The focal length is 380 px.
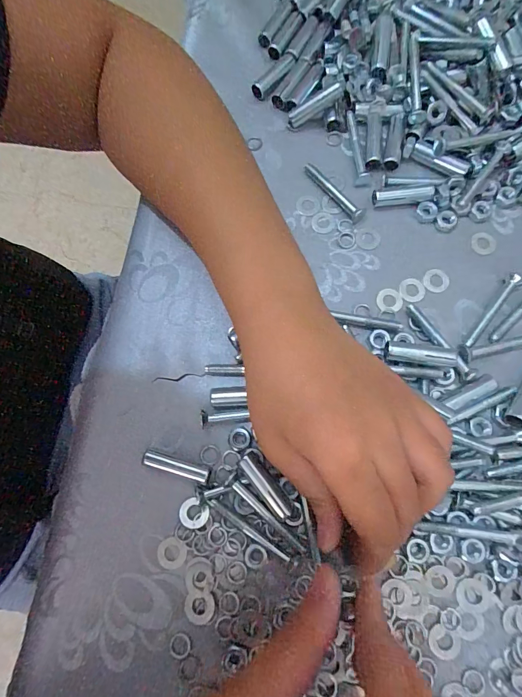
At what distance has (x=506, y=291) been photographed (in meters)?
0.238

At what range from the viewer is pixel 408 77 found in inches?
10.48

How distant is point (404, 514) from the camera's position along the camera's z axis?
0.550ft

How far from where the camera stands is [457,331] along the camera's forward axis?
24.0 cm

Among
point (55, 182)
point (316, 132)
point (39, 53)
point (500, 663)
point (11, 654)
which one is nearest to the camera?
point (500, 663)

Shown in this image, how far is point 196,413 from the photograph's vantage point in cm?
23.3

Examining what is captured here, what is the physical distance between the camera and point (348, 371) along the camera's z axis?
0.581 ft

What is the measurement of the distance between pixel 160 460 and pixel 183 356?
0.207 ft

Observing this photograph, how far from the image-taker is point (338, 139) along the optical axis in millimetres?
276

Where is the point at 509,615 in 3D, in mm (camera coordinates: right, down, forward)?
(130, 140, 198)

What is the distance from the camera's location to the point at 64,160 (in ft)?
3.628

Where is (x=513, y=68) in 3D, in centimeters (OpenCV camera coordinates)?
(16.6, -18.4, 24.9)

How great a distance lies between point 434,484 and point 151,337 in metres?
0.180

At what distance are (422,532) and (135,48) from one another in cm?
32.3

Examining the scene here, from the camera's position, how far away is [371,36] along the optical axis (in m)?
0.271

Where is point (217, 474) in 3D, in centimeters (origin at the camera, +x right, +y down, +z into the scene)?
(-2.5, 7.3, 22.1)

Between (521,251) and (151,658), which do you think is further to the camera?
(521,251)

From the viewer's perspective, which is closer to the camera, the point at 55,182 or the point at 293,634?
the point at 293,634

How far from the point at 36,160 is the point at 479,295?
1.269 meters

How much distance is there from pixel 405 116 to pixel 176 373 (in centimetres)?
23.9

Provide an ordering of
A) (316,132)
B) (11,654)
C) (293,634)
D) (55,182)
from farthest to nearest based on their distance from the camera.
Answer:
(55,182) > (11,654) > (316,132) > (293,634)

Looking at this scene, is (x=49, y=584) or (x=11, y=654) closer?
(x=49, y=584)
